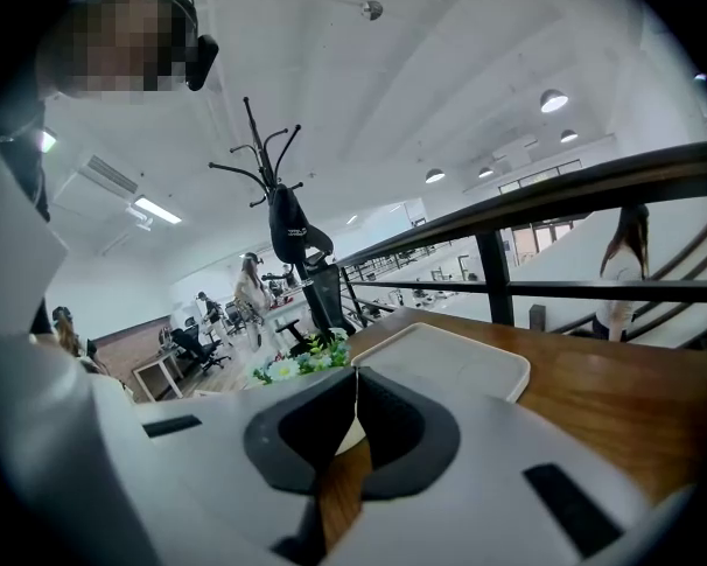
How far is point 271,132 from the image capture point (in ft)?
7.642

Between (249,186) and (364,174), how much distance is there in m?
2.746

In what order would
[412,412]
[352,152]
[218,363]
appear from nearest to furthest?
[412,412] < [218,363] < [352,152]

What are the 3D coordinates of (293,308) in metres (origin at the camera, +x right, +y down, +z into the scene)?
(-0.695, 0.297, 1.971)

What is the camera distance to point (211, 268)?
391.0 cm

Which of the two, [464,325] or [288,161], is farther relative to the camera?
[288,161]

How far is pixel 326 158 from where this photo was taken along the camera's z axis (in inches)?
137.65

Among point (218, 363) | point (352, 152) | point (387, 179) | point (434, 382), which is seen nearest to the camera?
point (434, 382)

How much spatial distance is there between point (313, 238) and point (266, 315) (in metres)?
1.619

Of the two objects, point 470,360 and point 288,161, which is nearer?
point 470,360

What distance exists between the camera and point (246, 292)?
203.2 centimetres

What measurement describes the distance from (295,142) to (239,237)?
2.447 m

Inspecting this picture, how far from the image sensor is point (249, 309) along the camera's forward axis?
6.681 ft

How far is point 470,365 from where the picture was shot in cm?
26.3

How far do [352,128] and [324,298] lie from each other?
11.623 feet

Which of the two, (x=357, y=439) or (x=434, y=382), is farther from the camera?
(x=434, y=382)

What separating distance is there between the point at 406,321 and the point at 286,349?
179.5 cm

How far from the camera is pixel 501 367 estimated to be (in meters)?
0.223

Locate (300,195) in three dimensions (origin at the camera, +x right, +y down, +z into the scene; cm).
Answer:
(-122.5, -201.6, 373.2)

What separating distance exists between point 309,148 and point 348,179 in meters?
1.174

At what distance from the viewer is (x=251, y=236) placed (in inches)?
150.30

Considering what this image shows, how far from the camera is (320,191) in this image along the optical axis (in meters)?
3.843

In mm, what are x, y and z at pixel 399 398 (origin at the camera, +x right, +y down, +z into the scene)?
(21, 52, 70)
